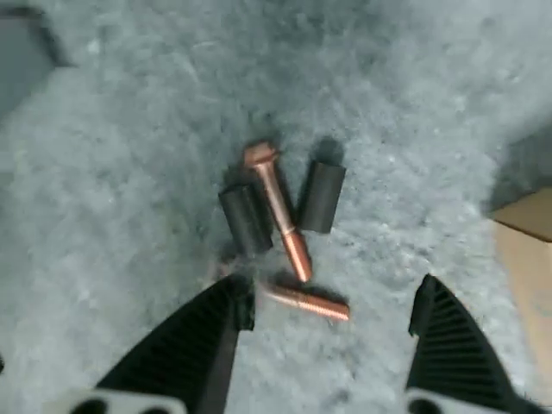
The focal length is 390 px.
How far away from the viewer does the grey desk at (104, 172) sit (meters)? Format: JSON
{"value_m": 0.192}

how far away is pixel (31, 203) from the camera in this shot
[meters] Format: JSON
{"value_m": 0.192}

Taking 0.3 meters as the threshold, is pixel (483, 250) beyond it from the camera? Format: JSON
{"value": false}

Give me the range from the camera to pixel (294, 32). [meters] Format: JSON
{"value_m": 0.186}

